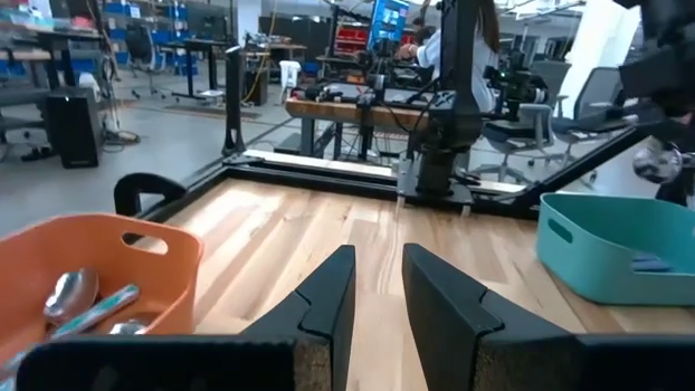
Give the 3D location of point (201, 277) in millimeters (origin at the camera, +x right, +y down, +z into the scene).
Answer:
(-154, 87, 383)

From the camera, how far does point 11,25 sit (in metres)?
3.08

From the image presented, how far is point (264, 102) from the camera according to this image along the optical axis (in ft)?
16.83

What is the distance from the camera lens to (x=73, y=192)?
251.9 centimetres

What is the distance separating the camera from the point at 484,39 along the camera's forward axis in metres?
0.55

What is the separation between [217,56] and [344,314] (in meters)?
5.74

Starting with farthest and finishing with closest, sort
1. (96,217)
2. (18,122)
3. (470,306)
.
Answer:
(18,122) > (96,217) > (470,306)

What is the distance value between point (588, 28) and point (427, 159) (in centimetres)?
466.6

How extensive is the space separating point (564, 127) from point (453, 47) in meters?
3.49

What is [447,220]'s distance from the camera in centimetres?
56.7

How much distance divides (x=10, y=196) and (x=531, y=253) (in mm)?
3151

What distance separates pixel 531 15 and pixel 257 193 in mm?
5030

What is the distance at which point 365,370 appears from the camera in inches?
11.27

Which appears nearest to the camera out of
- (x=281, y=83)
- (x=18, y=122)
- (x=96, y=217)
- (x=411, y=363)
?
(x=411, y=363)

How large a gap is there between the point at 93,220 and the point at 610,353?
0.38m

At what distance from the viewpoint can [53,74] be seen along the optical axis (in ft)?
10.89

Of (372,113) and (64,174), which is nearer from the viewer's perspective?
(372,113)

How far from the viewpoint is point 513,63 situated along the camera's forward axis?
61.63 inches

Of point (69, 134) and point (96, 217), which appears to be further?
point (69, 134)

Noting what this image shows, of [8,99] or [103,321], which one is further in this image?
[8,99]

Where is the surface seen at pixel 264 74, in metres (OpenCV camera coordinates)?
(-1.142, -1.664, 4.982)

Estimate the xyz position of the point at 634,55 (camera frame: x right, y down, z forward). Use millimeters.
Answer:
(247, -121, 308)

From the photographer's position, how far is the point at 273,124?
439.5 centimetres
